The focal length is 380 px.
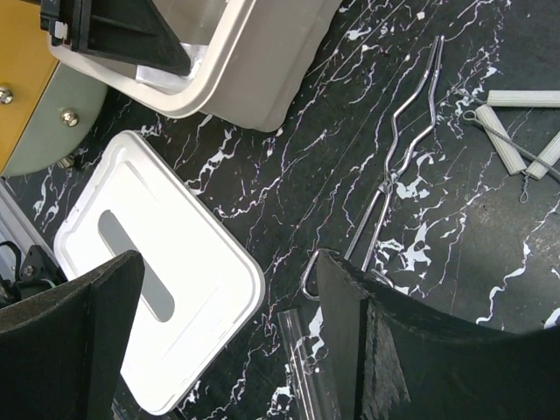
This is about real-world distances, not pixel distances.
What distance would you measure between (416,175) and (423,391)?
0.270 m

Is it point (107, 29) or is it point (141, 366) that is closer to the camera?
point (107, 29)

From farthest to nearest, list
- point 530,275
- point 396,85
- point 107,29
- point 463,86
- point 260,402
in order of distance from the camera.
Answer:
point 260,402 → point 396,85 → point 463,86 → point 530,275 → point 107,29

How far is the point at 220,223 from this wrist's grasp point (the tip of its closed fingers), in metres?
0.250

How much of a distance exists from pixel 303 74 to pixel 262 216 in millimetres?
138

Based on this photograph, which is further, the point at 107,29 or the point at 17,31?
the point at 17,31

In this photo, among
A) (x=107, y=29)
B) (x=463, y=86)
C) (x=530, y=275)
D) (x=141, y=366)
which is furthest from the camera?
(x=141, y=366)

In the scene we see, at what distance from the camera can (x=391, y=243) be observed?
31.7 cm

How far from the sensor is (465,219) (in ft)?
0.966

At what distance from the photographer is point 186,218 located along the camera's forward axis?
40.6 centimetres

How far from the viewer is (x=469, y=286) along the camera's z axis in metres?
0.289

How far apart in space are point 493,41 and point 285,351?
30.4 centimetres

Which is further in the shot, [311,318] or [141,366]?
[141,366]

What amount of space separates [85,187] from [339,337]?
0.474m

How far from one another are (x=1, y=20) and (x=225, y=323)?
0.369m

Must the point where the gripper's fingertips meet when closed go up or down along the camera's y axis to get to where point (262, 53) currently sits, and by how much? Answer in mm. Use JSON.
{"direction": "up", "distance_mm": 134}

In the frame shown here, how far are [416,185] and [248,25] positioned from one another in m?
0.176

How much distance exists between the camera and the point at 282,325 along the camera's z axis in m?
0.349

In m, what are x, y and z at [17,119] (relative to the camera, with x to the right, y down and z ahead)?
(-0.301, -0.104, 0.408)

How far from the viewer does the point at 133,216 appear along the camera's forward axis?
0.440 meters

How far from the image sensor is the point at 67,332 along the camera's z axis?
83 millimetres

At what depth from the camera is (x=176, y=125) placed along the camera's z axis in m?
0.442

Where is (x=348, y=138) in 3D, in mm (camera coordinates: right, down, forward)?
(60, -63, 343)

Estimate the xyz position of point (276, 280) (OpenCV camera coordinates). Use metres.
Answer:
(-0.004, 0.067, 0.360)

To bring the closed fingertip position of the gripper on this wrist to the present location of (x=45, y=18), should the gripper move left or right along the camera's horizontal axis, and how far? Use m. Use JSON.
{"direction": "left", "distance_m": 0.120}

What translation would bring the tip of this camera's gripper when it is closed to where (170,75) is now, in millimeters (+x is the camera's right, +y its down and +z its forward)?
(-65, -124, 143)

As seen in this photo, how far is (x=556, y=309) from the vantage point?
0.265 metres
